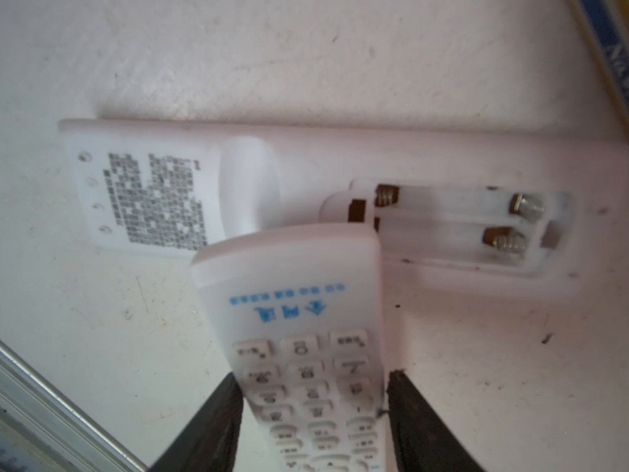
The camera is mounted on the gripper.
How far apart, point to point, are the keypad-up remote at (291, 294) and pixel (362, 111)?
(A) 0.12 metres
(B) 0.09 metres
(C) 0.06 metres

(C)

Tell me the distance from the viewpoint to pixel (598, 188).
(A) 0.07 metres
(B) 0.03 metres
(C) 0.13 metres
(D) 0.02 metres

(A)

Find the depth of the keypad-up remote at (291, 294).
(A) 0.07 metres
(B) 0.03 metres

(A)

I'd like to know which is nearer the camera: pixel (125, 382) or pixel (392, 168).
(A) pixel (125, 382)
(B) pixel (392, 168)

(B)

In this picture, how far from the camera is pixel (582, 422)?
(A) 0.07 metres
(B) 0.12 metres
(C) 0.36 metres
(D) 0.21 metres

(B)

